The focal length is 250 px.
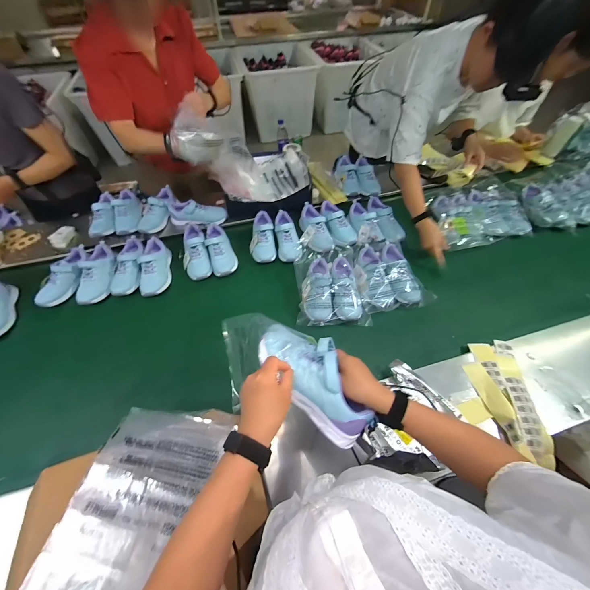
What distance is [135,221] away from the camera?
1.033m

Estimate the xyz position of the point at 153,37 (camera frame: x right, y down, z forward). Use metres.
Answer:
(-0.447, -0.815, 0.805)

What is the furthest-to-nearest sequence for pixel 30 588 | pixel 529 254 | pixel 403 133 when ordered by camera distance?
pixel 529 254
pixel 403 133
pixel 30 588

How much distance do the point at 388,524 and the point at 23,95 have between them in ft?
4.508

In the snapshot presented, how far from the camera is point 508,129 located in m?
1.405

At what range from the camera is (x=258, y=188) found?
3.875 ft

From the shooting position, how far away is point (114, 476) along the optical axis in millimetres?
511

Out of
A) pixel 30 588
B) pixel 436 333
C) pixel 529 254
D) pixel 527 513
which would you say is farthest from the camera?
pixel 529 254

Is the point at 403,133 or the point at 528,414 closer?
the point at 528,414

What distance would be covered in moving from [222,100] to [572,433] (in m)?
1.935

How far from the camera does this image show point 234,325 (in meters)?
0.659

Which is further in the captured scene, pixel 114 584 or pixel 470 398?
pixel 470 398

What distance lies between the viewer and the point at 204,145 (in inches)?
29.85

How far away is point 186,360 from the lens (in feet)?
2.621

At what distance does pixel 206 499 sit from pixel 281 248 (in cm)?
82.1

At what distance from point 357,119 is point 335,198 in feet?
1.310

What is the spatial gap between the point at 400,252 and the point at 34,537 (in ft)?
3.740

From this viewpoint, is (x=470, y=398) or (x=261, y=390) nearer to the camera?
(x=261, y=390)

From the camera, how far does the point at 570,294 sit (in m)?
0.919

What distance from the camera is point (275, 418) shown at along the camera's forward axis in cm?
33.8

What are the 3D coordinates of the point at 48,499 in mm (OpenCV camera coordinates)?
(-488, 404, 503)

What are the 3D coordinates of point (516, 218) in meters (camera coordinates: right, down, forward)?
(0.886, -0.306, 1.020)

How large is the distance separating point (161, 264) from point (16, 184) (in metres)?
0.584
